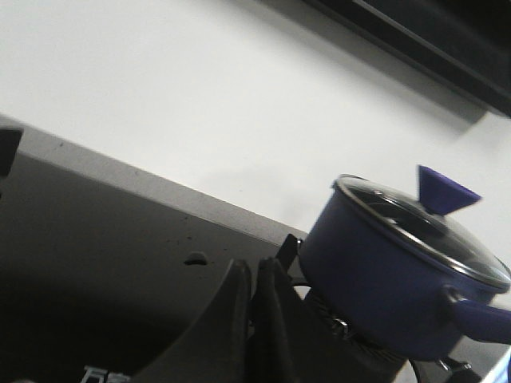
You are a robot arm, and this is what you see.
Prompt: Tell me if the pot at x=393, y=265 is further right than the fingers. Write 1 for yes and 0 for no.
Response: 1

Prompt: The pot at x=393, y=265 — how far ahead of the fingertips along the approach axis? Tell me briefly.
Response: Estimated 15.5 cm.

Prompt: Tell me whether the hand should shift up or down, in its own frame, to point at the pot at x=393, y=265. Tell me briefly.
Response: Shift down.

